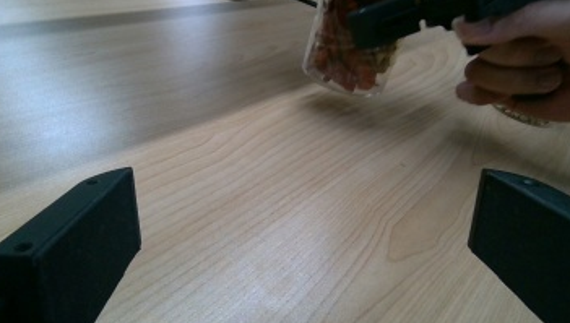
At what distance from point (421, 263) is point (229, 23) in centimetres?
36.1

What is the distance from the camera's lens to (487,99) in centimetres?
28.1

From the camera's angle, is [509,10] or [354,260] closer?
[354,260]

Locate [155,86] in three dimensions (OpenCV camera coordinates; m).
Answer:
(-0.105, -0.060, 0.281)

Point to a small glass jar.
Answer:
(345, 51)

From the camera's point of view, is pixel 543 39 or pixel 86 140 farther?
pixel 543 39

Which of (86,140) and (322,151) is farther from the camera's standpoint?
(322,151)

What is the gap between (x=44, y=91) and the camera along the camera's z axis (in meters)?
0.249

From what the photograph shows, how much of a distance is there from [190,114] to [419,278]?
0.606 ft

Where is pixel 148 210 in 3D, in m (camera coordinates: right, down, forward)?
(-0.071, 0.025, 0.182)

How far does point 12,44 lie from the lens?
29.4 cm

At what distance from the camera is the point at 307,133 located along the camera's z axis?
0.876ft

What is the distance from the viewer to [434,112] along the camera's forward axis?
1.096ft

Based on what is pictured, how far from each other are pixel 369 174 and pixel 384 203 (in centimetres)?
2.7

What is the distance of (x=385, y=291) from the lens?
0.170 m

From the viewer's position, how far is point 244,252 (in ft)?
0.566

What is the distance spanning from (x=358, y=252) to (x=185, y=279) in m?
0.088

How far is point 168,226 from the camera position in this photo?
0.176m
